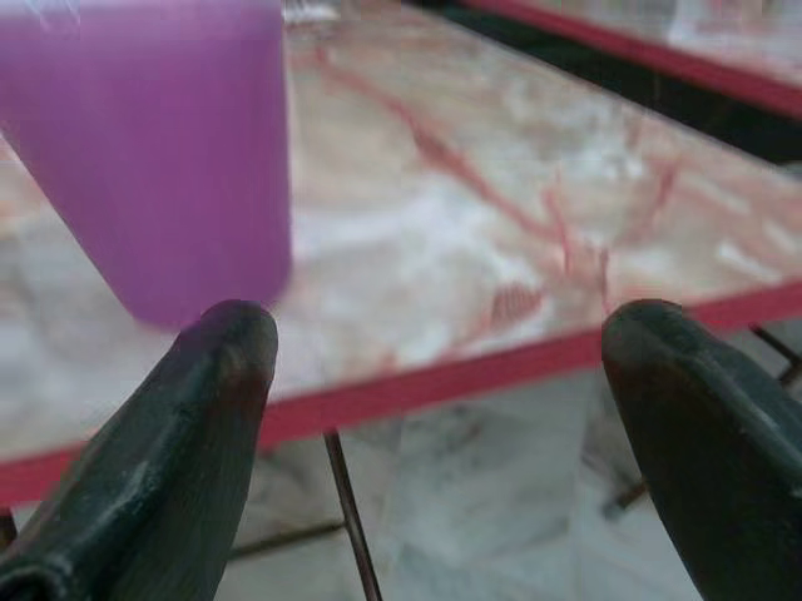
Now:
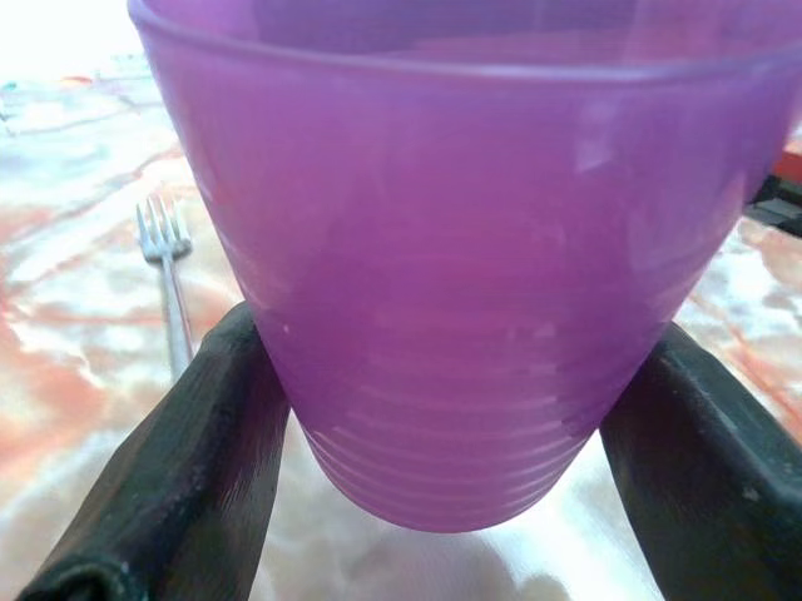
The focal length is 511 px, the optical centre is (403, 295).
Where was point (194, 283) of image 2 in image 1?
hidden
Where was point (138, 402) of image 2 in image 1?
hidden
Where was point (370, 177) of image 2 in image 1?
out of view
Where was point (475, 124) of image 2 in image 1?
out of view
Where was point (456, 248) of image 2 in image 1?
out of view
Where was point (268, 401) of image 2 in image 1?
on the gripper
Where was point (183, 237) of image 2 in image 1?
hidden
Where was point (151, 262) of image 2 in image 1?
hidden
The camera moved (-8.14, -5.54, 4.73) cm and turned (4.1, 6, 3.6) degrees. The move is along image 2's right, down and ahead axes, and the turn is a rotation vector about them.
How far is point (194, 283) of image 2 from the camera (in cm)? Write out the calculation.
Same point in image 1: hidden, so can't triangulate
Depth ≈ 23.3 cm
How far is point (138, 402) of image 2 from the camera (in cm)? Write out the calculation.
Same point in image 1: hidden, so can't triangulate
Depth ≈ 17.2 cm
